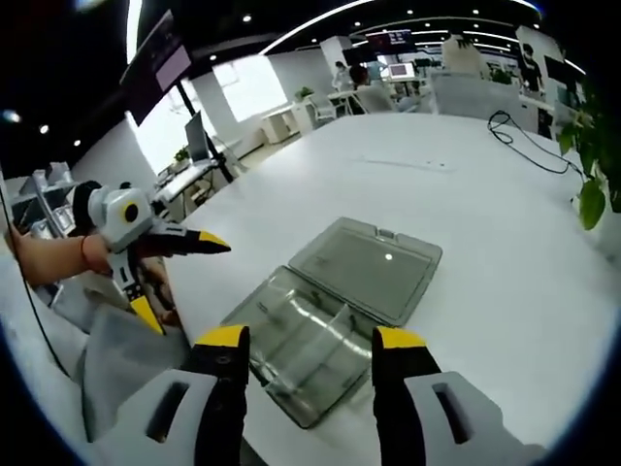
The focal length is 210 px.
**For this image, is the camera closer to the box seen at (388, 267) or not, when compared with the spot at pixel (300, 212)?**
yep

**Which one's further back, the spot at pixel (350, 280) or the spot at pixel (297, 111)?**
the spot at pixel (297, 111)

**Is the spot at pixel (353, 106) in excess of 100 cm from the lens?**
yep

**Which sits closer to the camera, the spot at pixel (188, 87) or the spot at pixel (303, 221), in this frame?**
the spot at pixel (303, 221)

